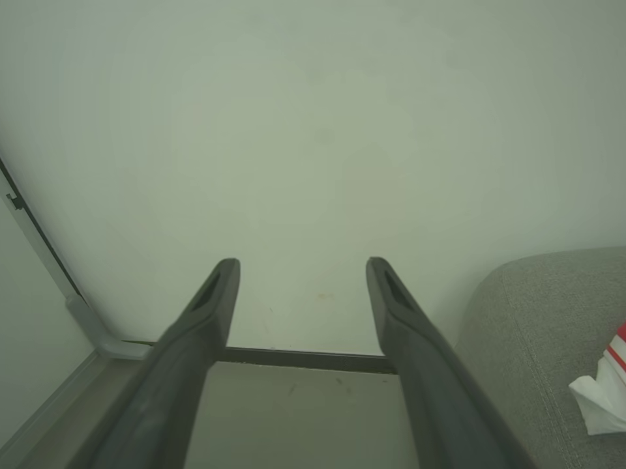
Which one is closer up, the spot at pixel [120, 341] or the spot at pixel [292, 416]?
The spot at pixel [292, 416]
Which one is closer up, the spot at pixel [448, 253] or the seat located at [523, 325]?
The seat located at [523, 325]
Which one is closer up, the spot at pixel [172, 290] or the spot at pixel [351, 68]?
The spot at pixel [351, 68]
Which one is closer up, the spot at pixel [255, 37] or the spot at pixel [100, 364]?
The spot at pixel [255, 37]
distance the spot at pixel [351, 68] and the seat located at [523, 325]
363 millimeters
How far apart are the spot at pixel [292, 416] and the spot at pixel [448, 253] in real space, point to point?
436 millimeters
